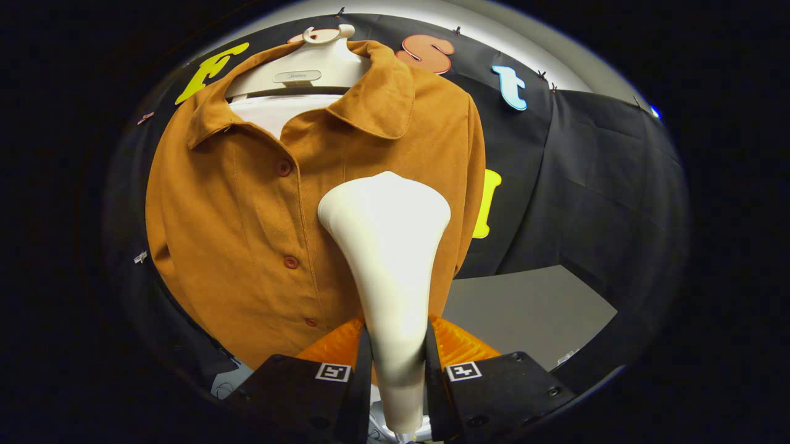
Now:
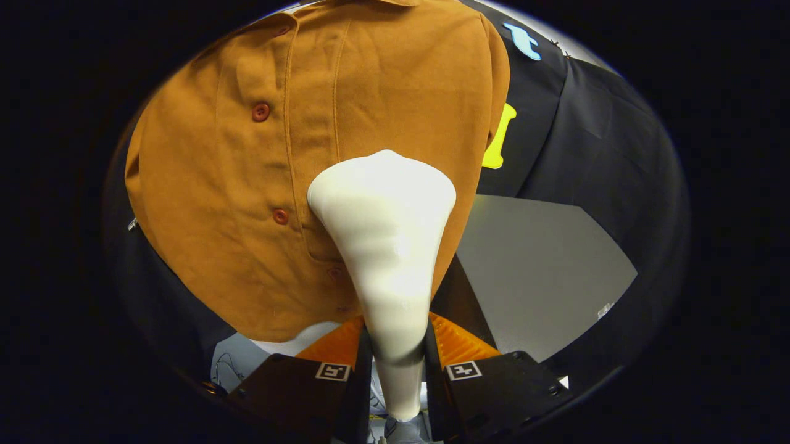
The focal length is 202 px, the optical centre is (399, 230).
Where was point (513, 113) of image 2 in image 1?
[498, 180]
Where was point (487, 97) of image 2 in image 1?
[455, 241]
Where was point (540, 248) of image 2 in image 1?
[508, 325]
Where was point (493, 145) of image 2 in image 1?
[479, 217]
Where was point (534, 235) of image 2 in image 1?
[505, 313]
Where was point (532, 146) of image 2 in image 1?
[517, 209]
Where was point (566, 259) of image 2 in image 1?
[533, 328]
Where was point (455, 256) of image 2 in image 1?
hidden
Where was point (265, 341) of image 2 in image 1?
hidden
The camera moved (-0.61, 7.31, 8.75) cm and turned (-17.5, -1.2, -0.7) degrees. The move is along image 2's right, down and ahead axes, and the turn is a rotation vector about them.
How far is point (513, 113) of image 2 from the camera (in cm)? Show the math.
Match in image 1: (498, 180)
Lens distortion: too large to triangulate
Depth by eye ≈ 55.0 cm
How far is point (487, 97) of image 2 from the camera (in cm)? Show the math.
Match in image 1: (455, 241)
Lens distortion: too large to triangulate
Depth by eye ≈ 11.6 cm
